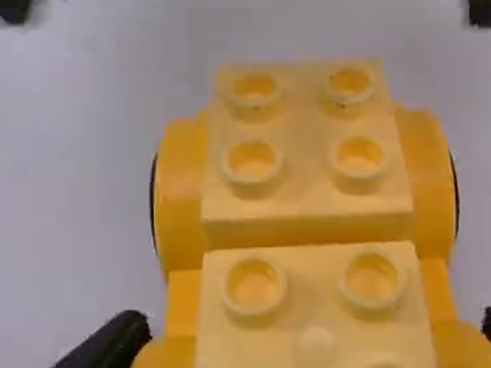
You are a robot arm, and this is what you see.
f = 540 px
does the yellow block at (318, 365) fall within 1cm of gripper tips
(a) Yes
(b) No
(b)
